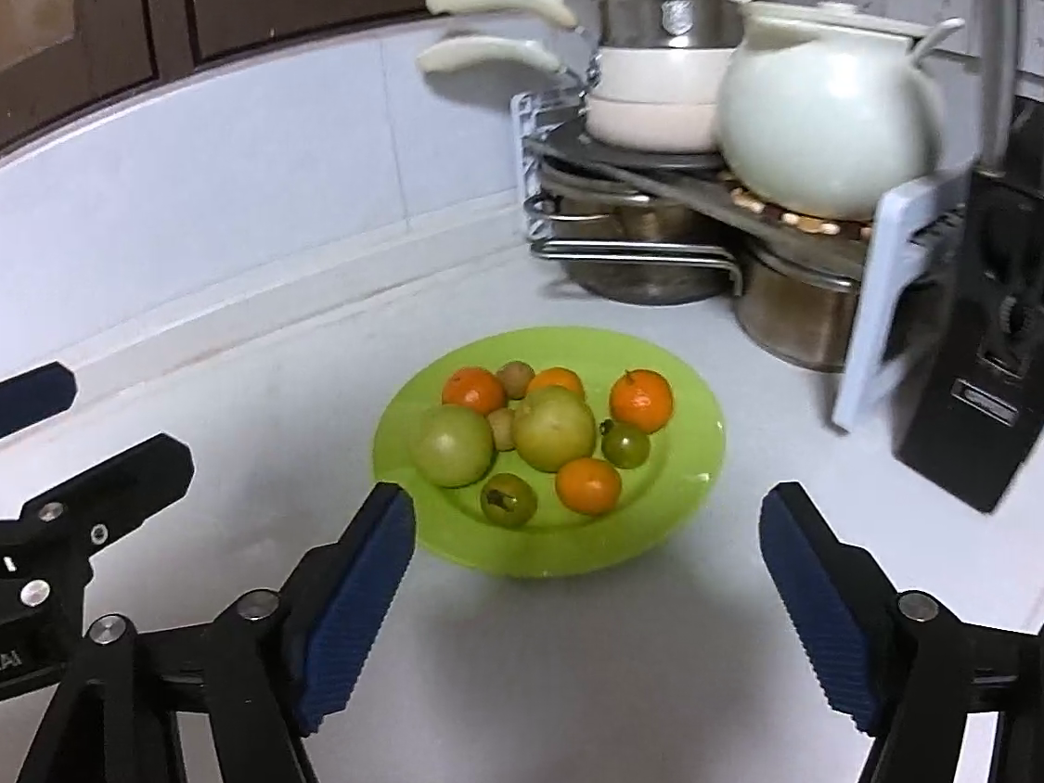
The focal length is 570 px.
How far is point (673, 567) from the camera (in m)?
0.283
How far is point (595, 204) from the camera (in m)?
0.463
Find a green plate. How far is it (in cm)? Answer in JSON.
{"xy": [669, 487], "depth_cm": 31.3}
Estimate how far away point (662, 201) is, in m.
0.439
